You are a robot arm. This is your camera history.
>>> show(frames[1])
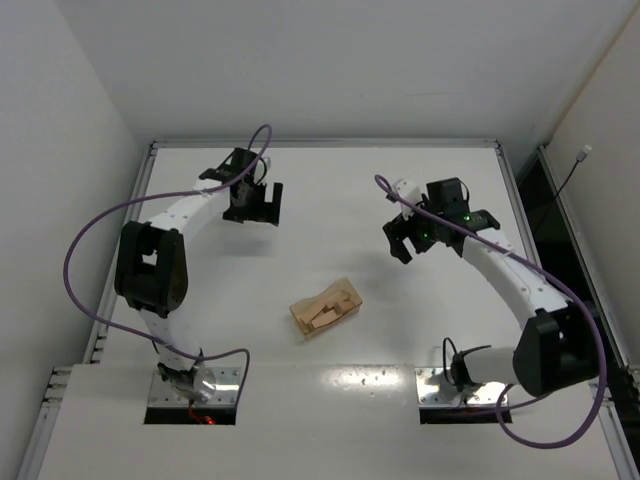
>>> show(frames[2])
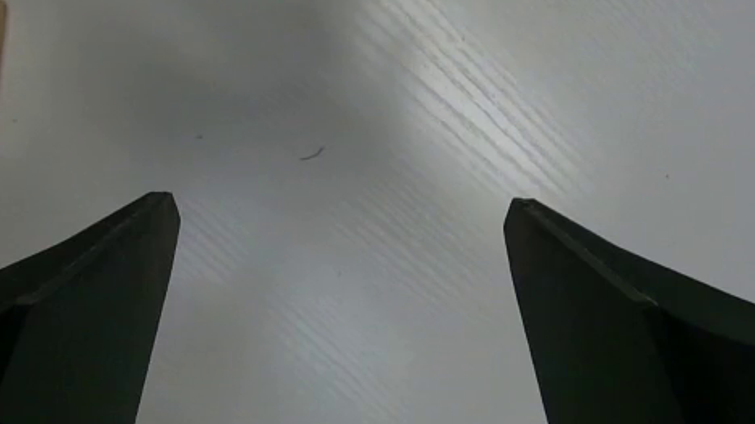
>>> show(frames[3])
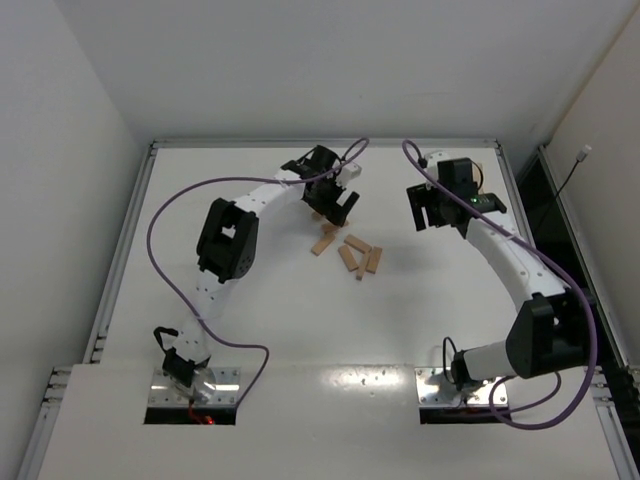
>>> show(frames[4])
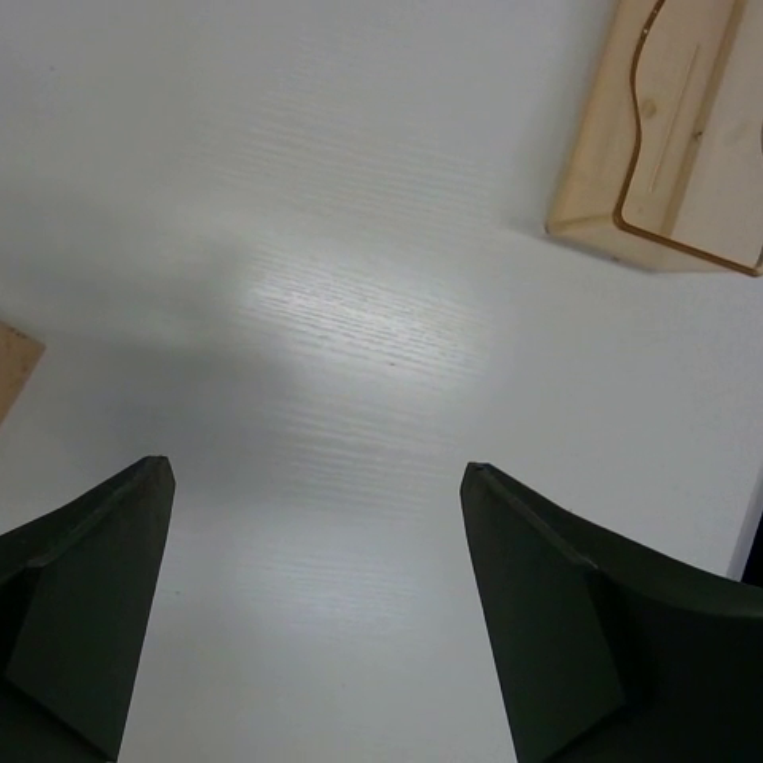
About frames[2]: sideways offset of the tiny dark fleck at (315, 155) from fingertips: 1.0 cm to the left
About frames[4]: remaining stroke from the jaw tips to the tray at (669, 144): 22.3 cm
